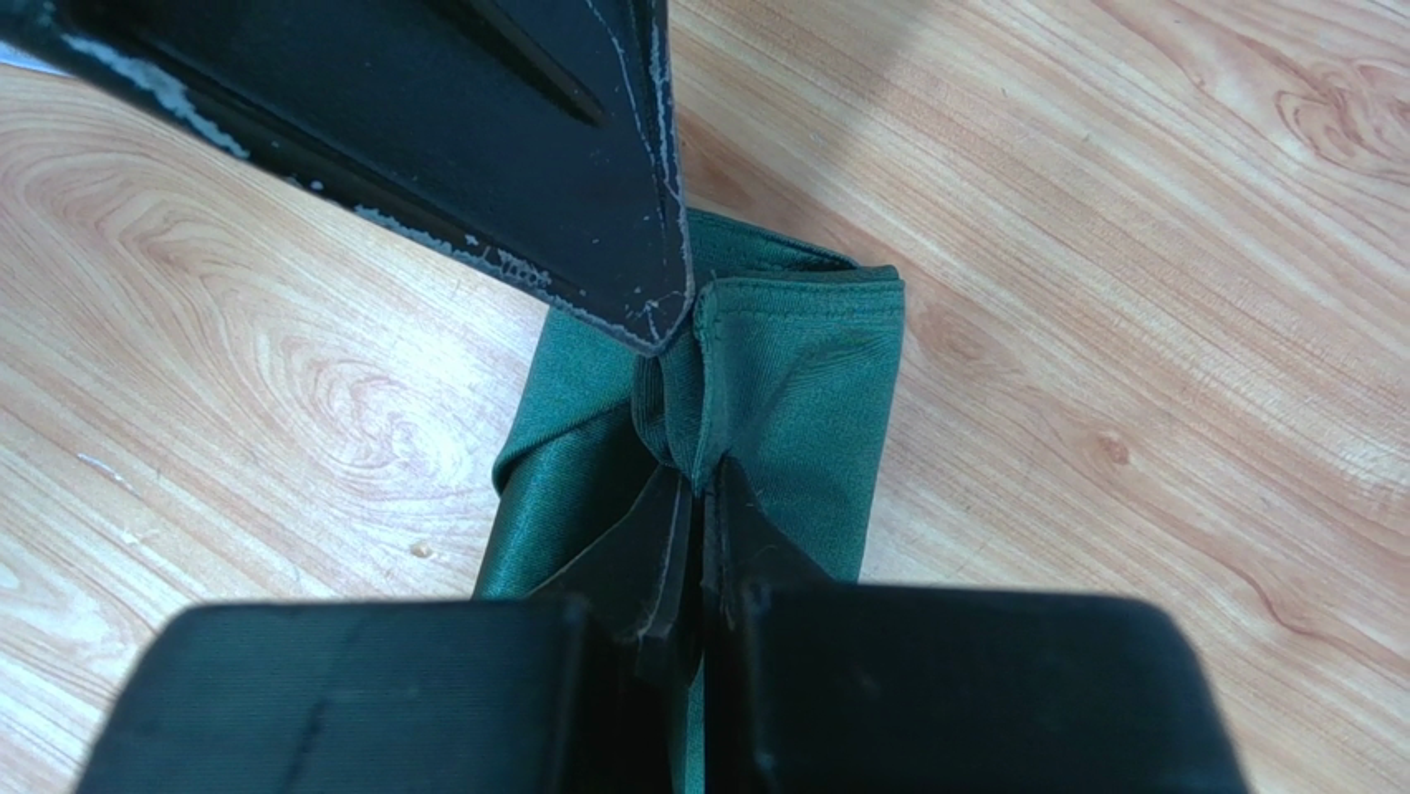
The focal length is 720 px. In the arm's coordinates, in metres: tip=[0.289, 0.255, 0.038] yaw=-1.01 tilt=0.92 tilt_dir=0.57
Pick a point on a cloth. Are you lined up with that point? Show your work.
Cloth: pixel (765, 389)
Going straight down, the gripper lands at: (695, 467)
Gap right in the picture ≈ 0.015 m
Gap up in the picture ≈ 0.018 m
Picture right, in the arm's axes = (cos(yaw), sin(yaw)) = (cos(-1.01), sin(-1.01)) = (0.532, -0.847)
Picture up, in the arm's axes = (-sin(yaw), cos(yaw)) = (0.847, 0.532)
Move = gap right × picture right + gap up × picture up = 0.015 × (0.532, -0.847) + 0.018 × (0.847, 0.532) = (0.023, -0.003) m
Target = tip + move = (0.289, 0.255) + (0.023, -0.003) = (0.312, 0.252) m
Length of the move = √(0.023² + (-0.003)²) = 0.023 m
Lined up (within 0.02 m)? 0.023 ≥ 0.02, so no
